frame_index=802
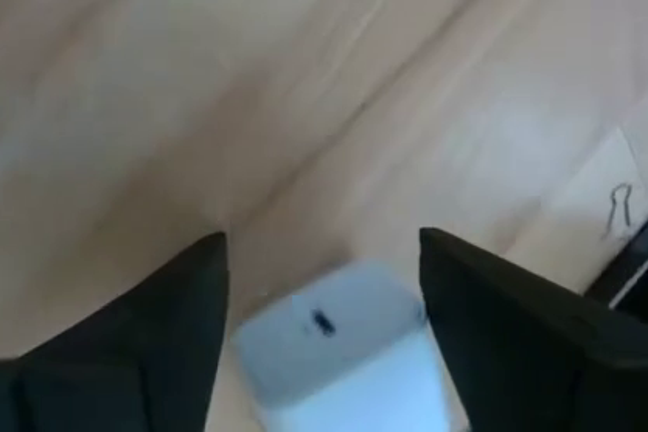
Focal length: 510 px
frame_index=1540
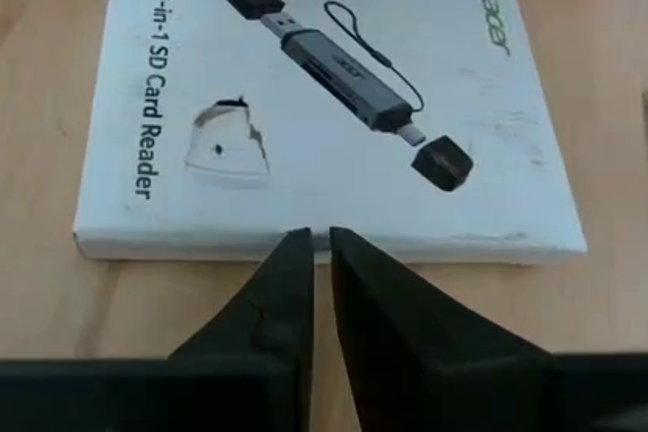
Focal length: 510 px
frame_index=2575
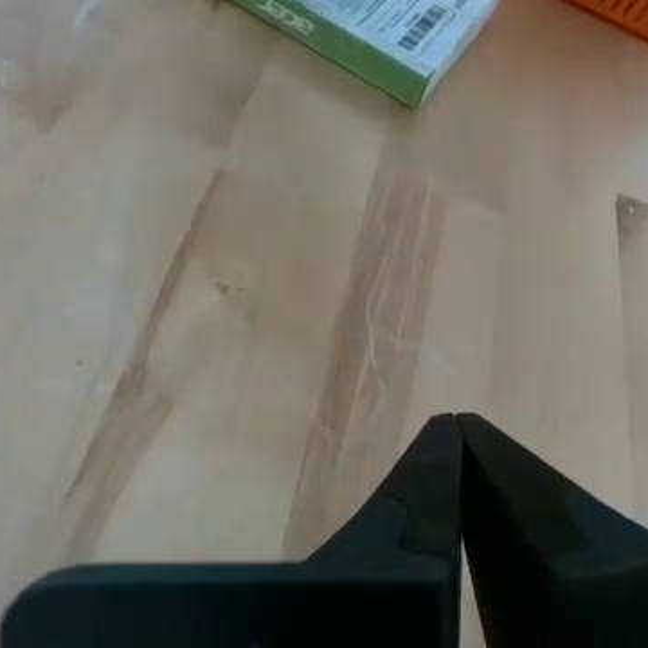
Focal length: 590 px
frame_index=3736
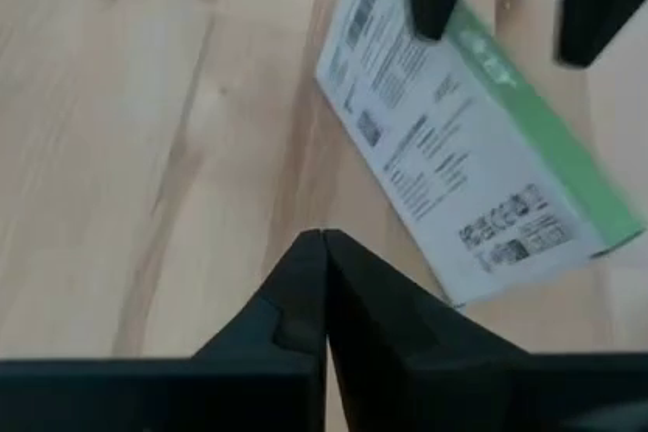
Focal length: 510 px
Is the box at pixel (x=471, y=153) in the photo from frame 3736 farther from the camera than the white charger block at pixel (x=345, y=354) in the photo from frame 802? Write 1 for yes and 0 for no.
1
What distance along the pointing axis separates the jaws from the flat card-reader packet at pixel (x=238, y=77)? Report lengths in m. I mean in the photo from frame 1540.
0.020 m
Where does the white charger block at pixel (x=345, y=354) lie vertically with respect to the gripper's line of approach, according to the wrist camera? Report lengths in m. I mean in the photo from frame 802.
0.010 m down
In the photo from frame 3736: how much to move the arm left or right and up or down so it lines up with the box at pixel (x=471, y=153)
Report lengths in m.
0.050 m to the right; 0.005 m up
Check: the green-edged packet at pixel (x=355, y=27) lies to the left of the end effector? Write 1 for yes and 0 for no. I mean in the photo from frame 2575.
1
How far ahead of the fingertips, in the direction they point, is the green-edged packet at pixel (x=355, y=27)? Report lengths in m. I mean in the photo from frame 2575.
0.138 m
